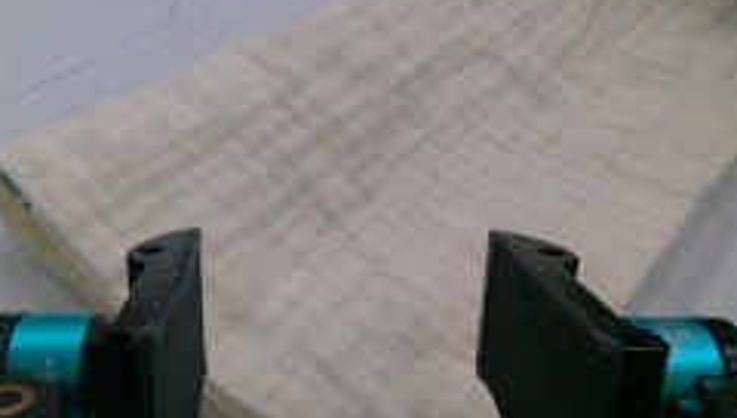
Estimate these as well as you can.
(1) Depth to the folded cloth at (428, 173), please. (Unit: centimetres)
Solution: 20.3 centimetres
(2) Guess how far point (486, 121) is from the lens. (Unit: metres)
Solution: 0.225 metres
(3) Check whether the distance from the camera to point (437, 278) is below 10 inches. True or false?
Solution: True
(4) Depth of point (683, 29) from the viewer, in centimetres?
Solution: 28.7 centimetres
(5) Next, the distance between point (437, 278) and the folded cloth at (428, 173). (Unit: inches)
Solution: 1.6 inches
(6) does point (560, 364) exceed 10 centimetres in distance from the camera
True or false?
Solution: False
